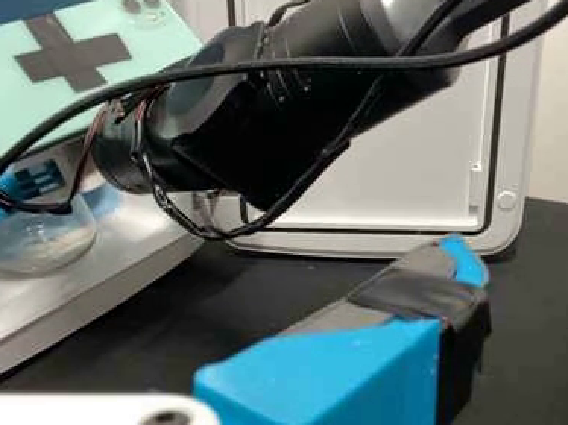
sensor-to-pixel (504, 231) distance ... 0.536 metres
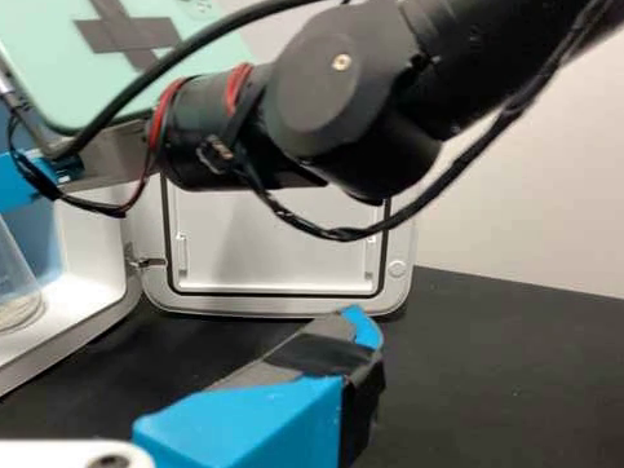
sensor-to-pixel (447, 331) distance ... 0.554 metres
